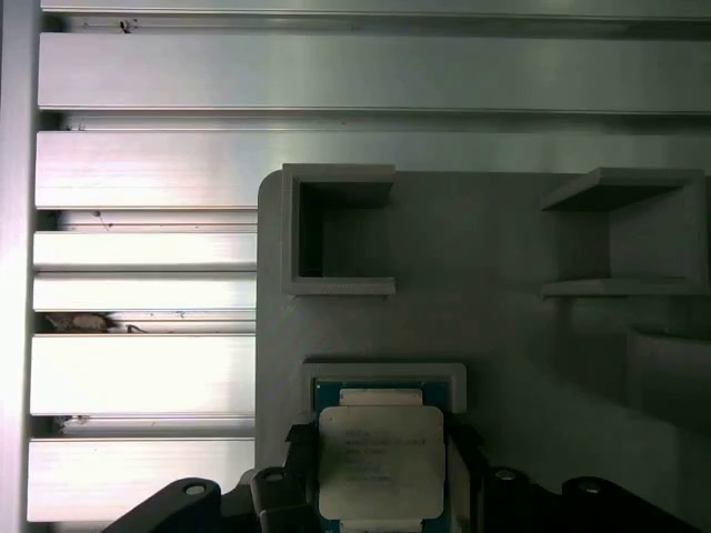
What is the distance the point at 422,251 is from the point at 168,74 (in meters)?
0.122

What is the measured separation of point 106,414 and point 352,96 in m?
0.157

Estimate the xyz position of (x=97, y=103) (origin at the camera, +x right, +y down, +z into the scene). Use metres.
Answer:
(-0.102, -0.066, 0.172)

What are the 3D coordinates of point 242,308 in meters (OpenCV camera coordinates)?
(-0.044, 0.014, 0.170)

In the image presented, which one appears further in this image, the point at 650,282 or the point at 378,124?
the point at 378,124

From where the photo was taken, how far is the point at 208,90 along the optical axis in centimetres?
17.3

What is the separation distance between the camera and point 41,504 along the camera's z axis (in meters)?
0.165

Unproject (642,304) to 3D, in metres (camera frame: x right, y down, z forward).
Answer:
(0.111, 0.013, 0.167)

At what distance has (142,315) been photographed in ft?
0.562

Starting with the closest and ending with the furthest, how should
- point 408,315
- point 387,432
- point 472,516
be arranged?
point 472,516, point 387,432, point 408,315

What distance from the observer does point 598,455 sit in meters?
0.165

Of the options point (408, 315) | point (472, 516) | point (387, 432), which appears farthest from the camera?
point (408, 315)

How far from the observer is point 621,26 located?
17.9 centimetres

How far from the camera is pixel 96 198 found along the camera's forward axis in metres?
0.170

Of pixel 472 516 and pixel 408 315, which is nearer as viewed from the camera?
pixel 472 516

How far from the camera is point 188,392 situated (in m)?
0.168

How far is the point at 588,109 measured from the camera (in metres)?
0.176

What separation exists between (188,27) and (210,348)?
0.422 feet

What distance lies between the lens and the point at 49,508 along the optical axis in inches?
6.50

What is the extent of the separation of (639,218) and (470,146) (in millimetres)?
66

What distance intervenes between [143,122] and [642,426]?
0.227 metres

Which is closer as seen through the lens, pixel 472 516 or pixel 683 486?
pixel 472 516

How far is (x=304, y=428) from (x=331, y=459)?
0.014 meters
